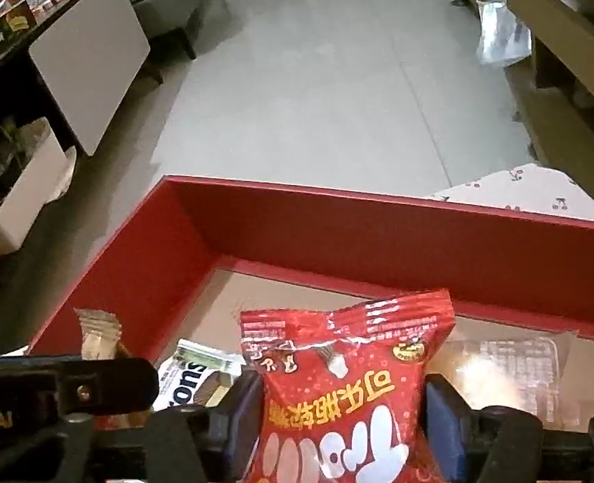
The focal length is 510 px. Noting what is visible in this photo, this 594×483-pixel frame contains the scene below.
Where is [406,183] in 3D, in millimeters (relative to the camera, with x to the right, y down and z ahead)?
(172, -93, 793)

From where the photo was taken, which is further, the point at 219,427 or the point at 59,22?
the point at 59,22

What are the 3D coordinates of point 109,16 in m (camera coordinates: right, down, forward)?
(-0.482, -0.570, 1.147)

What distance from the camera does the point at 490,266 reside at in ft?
0.753

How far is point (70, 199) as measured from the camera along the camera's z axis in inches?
42.58

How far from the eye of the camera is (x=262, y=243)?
0.307m

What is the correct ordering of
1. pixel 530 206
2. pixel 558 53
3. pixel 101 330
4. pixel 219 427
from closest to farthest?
pixel 219 427
pixel 101 330
pixel 530 206
pixel 558 53

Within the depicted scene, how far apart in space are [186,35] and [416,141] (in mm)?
1054

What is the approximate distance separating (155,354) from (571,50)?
451 millimetres

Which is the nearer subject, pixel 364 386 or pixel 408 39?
pixel 364 386

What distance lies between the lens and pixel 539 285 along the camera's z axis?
22.4 centimetres

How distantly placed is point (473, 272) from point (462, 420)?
0.152 m

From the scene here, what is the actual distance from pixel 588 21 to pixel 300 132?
0.664m

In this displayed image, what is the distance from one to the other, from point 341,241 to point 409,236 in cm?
4.1

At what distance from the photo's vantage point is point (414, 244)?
9.66 inches

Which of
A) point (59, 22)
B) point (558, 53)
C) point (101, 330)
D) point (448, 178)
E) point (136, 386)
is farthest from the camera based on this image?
point (59, 22)

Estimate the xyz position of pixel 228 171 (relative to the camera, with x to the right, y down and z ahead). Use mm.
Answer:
(-132, -134, 970)

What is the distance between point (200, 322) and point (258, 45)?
130.1 centimetres

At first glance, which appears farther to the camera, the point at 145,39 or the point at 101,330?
the point at 145,39

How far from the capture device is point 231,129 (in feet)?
3.582

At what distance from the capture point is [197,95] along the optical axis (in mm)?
1284

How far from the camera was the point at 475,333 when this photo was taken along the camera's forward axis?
24.4cm

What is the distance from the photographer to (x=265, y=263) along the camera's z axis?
0.321 meters
